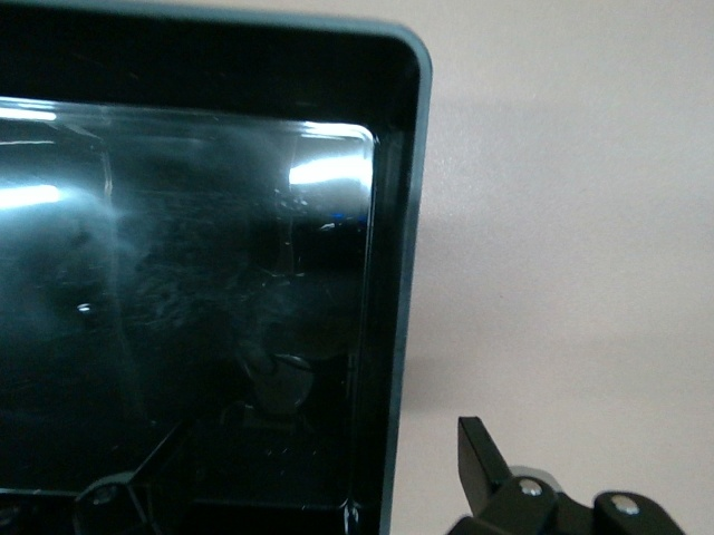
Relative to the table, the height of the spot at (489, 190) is 0.0cm.
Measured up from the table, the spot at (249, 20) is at 10.5cm.
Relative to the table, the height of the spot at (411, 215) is 9.8cm.
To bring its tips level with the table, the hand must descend 7.7cm.
